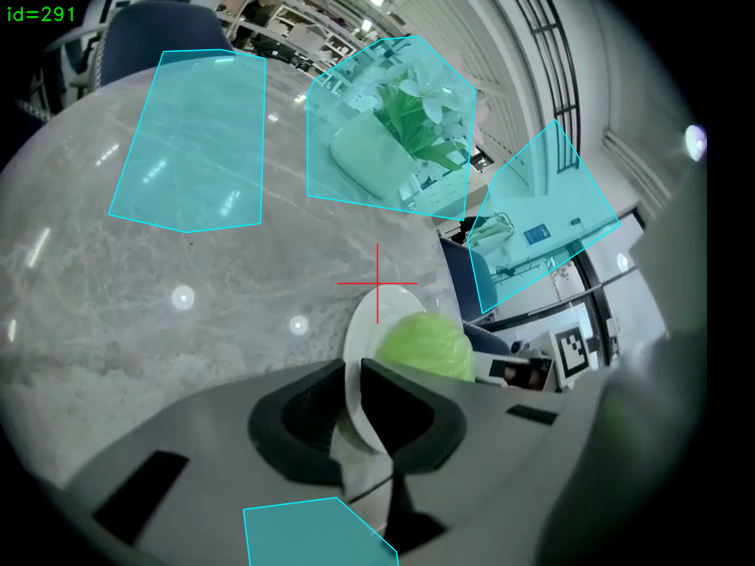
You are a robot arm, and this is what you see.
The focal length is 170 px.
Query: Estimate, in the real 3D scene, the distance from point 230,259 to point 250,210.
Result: About 49 millimetres, straight-line.
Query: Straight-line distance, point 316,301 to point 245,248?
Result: That's roughly 70 millimetres.
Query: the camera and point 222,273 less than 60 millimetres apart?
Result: no
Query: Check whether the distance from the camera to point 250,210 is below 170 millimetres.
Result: yes
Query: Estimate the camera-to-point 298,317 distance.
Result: It's 123 millimetres away.
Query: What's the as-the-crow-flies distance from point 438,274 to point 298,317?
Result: approx 328 millimetres
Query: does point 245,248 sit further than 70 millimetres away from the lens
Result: yes
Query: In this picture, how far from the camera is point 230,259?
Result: 102 millimetres from the camera.
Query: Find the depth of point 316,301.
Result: That's 139 millimetres.
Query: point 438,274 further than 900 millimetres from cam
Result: no
